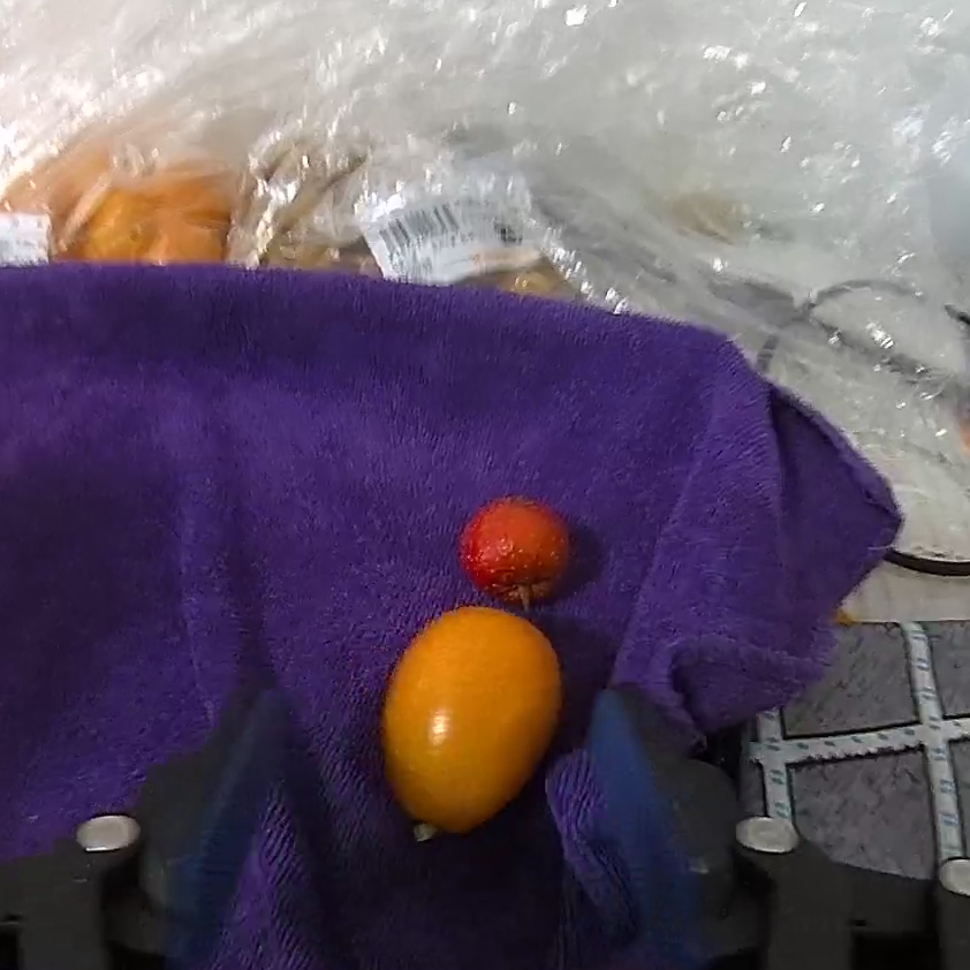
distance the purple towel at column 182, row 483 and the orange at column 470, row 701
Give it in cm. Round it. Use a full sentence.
Measured in 3D, the distance from the purple towel at column 182, row 483 to the orange at column 470, row 701 is 11 cm.
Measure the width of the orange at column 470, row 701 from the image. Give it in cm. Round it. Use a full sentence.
For the orange at column 470, row 701, the width is 3 cm.
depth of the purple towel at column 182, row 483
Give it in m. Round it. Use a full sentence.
The camera sees the purple towel at column 182, row 483 at a depth of 0.18 m.
